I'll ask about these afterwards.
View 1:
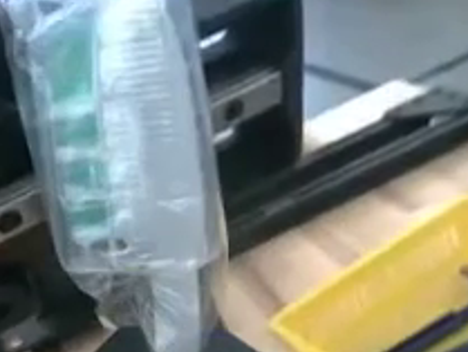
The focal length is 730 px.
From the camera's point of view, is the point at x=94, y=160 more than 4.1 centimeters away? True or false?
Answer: true
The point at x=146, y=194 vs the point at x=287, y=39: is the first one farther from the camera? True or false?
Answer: false
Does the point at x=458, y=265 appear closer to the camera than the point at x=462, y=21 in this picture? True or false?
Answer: true
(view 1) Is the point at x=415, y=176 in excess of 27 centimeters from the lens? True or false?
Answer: true
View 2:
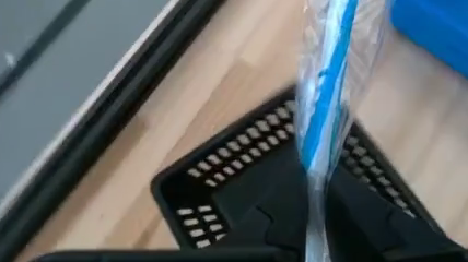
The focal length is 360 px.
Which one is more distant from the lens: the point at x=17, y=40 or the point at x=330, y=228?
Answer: the point at x=17, y=40
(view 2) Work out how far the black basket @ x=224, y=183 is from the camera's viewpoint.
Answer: 23.4 centimeters
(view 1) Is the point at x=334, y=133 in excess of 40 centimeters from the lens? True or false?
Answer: true
